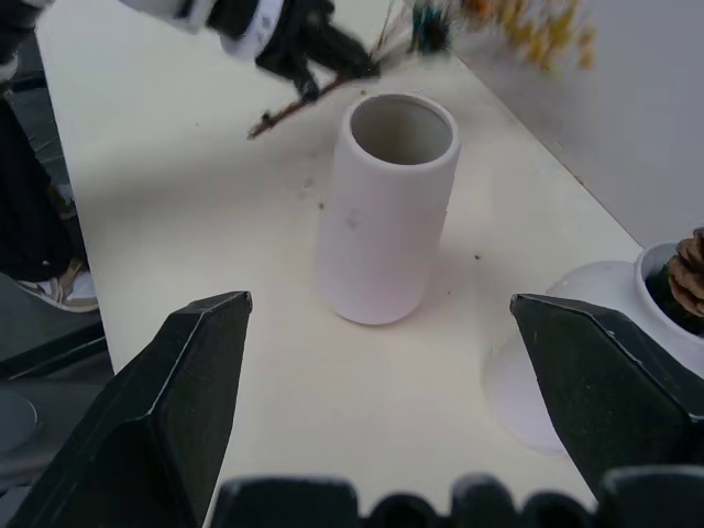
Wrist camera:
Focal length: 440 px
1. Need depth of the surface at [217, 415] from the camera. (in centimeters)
7.9 cm
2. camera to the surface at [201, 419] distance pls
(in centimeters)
7.1 cm
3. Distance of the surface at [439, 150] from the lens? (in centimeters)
22.4 cm
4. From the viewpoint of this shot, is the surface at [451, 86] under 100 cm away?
Yes
